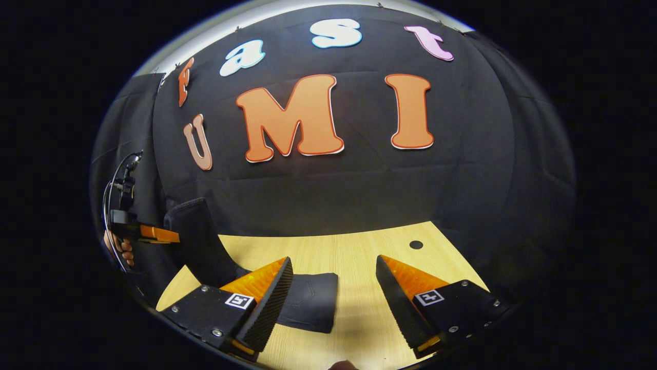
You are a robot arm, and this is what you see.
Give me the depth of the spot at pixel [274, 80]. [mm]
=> 424 millimetres
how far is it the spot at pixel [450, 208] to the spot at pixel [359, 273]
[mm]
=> 554 millimetres
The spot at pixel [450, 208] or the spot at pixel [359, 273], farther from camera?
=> the spot at pixel [450, 208]
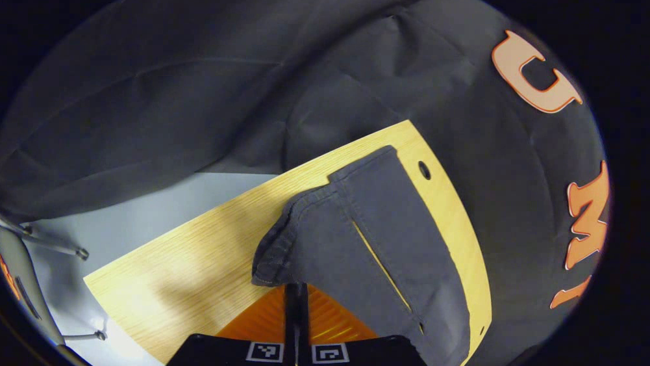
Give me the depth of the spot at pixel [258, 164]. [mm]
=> 992 millimetres
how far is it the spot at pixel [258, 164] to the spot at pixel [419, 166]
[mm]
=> 757 millimetres
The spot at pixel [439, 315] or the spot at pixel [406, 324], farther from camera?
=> the spot at pixel [439, 315]
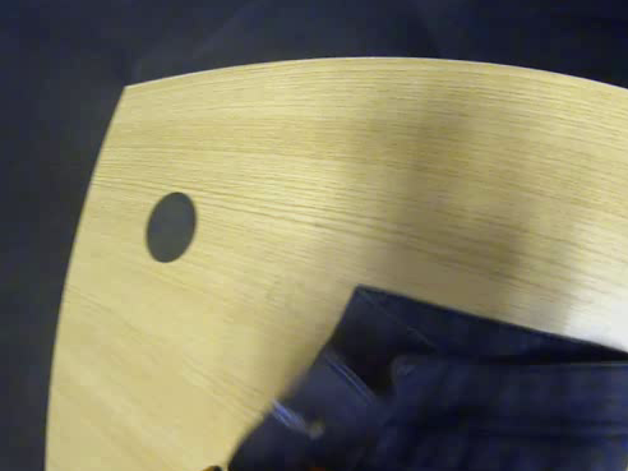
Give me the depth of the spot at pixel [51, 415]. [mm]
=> 329 millimetres
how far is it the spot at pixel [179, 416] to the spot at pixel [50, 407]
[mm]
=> 211 millimetres
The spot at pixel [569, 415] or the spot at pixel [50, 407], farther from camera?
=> the spot at pixel [50, 407]
